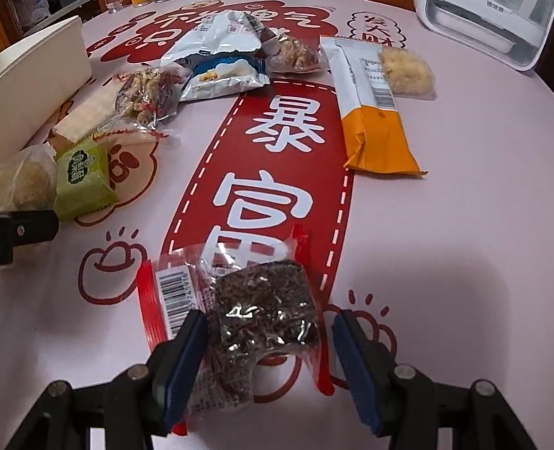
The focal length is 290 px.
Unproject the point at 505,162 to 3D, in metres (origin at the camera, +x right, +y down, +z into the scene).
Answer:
(0.198, -0.057, 0.188)

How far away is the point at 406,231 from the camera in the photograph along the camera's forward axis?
15.1cm

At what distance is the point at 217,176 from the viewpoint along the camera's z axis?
17.2 cm

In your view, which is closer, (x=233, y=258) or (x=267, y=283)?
(x=267, y=283)

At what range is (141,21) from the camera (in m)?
0.400

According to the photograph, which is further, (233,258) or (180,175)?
(180,175)

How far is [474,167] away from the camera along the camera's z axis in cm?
18.2

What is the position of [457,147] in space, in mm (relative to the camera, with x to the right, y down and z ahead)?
(144, -63, 193)

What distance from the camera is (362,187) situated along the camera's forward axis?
16.7 centimetres

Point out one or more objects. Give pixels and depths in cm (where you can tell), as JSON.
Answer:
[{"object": "clear red-edged wrapper", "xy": [241, 308]}, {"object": "orange-and-white bar pack", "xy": [368, 114], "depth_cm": 16.7}]

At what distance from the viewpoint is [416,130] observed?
20.1cm

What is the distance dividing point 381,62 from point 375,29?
23.6cm

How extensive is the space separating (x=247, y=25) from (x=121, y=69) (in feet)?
0.548

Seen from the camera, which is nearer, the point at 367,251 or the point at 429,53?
the point at 367,251

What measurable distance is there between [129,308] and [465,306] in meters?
0.175

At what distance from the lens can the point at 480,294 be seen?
12.9cm

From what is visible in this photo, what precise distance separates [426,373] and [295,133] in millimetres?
166

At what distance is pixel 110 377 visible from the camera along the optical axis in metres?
0.107
